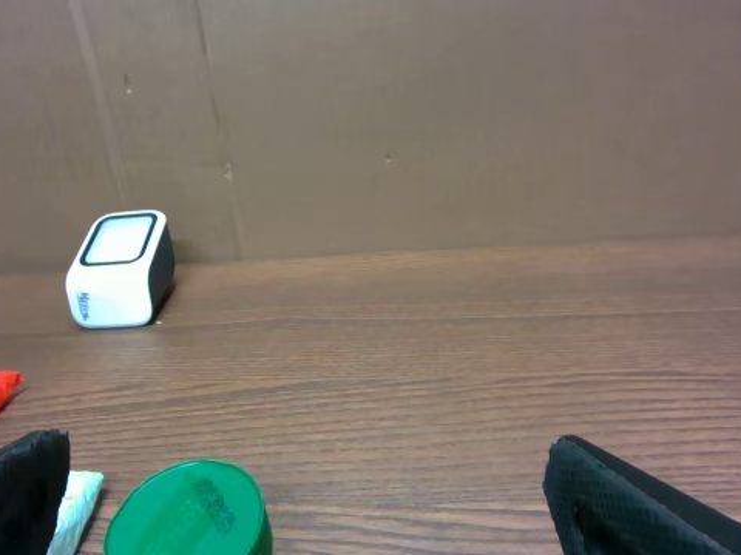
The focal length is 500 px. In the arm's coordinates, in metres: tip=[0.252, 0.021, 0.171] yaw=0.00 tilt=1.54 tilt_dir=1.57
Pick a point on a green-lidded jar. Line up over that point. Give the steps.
Green-lidded jar: pixel (192, 514)
Spot straight below the gripper: below the image
Offset right in the image ≈ -0.059 m
Offset up in the image ≈ 0.071 m
Image right, in the arm's axes = (cos(yaw), sin(yaw)) = (cos(0.00), sin(0.00)) = (1.000, 0.000)
Image up, in the arm's axes = (-sin(yaw), cos(yaw)) = (0.000, 1.000)
Move = offset right * image right + offset up * image up = -0.059 * (1.000, 0.000) + 0.071 * (0.000, 1.000) = (-0.059, 0.071) m
New position = tip + move = (0.252, 0.021) + (-0.059, 0.071) = (0.193, 0.092) m
Distance to move = sqrt((-0.059)^2 + 0.071^2) = 0.092 m
Lined up before moving (within 0.02 m)? 0.092 >= 0.02, so no
